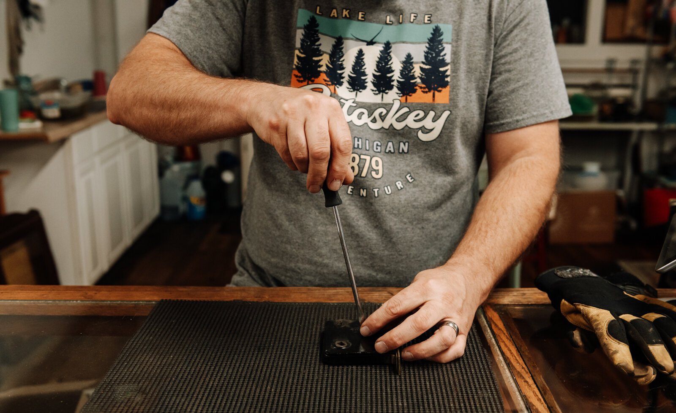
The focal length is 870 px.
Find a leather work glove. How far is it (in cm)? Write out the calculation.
Pixel: (589, 337)
Opposite edges: (568, 339), (640, 280)
Size in pixels = sqrt((640 - 568)^2 + (339 - 280)^2) = 93 px
Actual size: about 12.5 cm
Depth = focal length * actual size / size in pixels = 870 * 12.5 / 93 = 116.9 cm
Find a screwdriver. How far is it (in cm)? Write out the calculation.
Pixel: (334, 203)
Opposite edges: (324, 182), (362, 321)
Size in pixels = sqrt((362 - 324)^2 + (321 - 182)^2) = 144 px
Actual size: about 18.7 cm
Depth = focal length * actual size / size in pixels = 870 * 18.7 / 144 = 113.0 cm
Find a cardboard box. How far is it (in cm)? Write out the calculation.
Pixel: (584, 218)
Opposite edges: (549, 229), (615, 209)
Size in pixels = sqrt((615 - 549)^2 + (229 - 209)^2) = 69 px
Actual size: about 30.6 cm
Depth = focal length * actual size / size in pixels = 870 * 30.6 / 69 = 385.8 cm
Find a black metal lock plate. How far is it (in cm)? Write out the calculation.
Pixel: (353, 347)
Opposite edges: (322, 335), (400, 364)
Size in pixels = sqrt((400 - 322)^2 + (364 - 335)^2) = 83 px
Actual size: about 10.1 cm
Depth = focal length * actual size / size in pixels = 870 * 10.1 / 83 = 105.9 cm
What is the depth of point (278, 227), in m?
1.38
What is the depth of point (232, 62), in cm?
140.3
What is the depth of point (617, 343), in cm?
105.1
